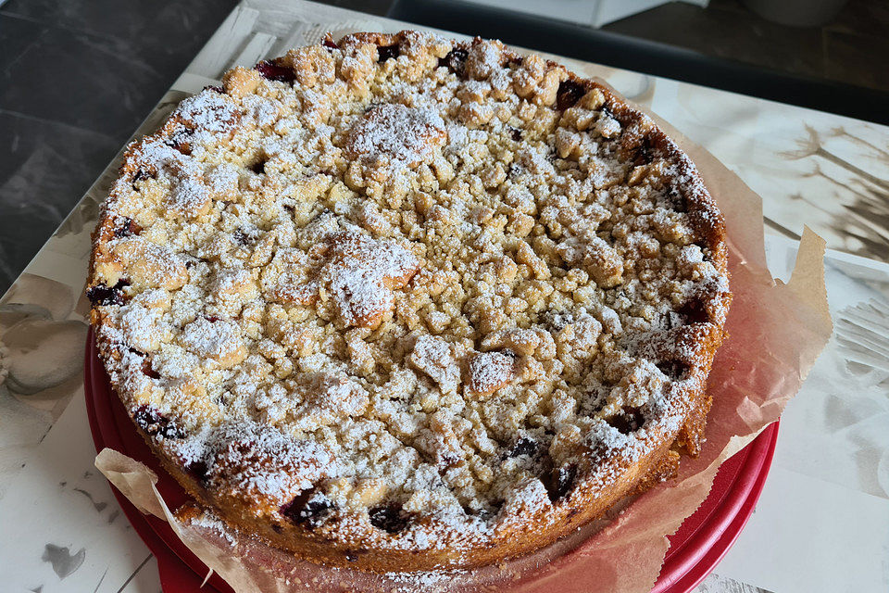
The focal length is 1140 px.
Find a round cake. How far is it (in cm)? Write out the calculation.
Pixel: (411, 299)
Endpoints: (92, 285), (726, 313)
Size in the image = sqrt((726 - 92)^2 + (313 - 285)^2) = 635 px
Physical size: about 26.0 cm
Distance from the camera = focal length * physical size / size in the image = 1140 * 26.0 / 635 = 46.7 cm
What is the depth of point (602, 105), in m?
0.530
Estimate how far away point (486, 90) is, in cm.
53.4
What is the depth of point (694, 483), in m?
0.445
